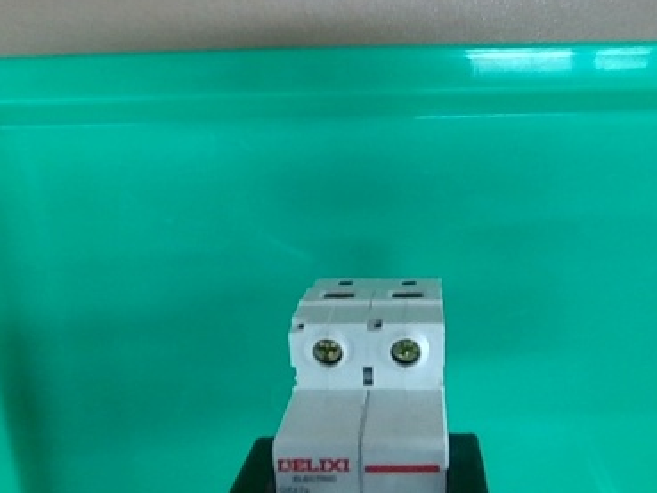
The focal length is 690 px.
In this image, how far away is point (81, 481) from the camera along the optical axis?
292 mm

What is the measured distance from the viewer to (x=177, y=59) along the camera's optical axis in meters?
0.203

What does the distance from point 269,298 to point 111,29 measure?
107 millimetres

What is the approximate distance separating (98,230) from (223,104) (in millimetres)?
75

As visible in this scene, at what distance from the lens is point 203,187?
0.250 m

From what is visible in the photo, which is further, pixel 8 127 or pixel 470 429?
pixel 470 429

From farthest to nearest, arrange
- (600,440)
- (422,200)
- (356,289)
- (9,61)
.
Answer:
(600,440), (422,200), (9,61), (356,289)

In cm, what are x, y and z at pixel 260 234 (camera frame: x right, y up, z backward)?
(-2.4, 0.5, -25.3)

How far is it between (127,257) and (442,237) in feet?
0.376

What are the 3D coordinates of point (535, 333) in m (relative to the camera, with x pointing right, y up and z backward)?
(0.078, -0.033, -0.255)

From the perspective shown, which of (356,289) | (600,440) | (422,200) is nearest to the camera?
(356,289)

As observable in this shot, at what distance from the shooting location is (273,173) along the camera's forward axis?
24.6 centimetres

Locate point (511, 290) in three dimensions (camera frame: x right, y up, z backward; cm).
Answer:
(6.8, -1.7, -25.1)

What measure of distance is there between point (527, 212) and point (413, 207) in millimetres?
41

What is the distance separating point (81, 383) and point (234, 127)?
0.386ft

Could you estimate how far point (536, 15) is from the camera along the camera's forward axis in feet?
0.727

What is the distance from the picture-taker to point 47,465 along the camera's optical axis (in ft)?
0.953

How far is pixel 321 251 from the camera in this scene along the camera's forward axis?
0.829 ft

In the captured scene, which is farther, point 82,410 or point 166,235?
point 82,410

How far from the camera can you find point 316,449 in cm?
14.3

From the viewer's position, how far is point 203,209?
252 millimetres

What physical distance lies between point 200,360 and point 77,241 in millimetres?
62

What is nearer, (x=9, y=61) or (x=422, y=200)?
(x=9, y=61)
